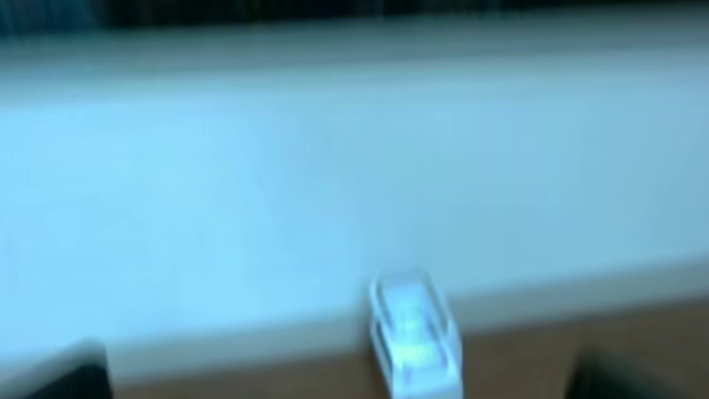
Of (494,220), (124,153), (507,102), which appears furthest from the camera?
(494,220)

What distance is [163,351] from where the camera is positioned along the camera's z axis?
65.6 cm

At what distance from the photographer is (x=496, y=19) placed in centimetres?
59.9

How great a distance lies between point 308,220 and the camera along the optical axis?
0.618 metres

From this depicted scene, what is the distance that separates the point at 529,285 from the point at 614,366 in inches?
6.28

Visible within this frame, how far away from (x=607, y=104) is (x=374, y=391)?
460 millimetres

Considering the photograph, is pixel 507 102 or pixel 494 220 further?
pixel 494 220

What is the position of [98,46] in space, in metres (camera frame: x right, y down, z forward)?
(-0.261, -0.155, 0.505)

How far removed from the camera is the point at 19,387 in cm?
59.8

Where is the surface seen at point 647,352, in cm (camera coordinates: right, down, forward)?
(39.0, 20.4, 69.0)

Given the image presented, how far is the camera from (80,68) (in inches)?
19.11

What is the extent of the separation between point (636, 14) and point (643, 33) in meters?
0.035

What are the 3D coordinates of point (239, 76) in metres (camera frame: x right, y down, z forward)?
(-0.118, -0.125, 0.515)

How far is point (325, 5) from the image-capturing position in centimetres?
54.4

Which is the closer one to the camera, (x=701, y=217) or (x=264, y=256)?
(x=264, y=256)

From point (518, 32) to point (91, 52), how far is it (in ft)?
1.532

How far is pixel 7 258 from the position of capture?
1.764 ft

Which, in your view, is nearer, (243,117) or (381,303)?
(243,117)

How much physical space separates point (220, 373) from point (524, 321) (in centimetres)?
42.5

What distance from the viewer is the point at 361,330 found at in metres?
0.704

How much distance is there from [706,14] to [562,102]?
0.766 ft

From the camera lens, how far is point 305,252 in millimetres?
640

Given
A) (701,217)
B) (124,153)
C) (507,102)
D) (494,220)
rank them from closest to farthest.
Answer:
(124,153) < (507,102) < (494,220) < (701,217)
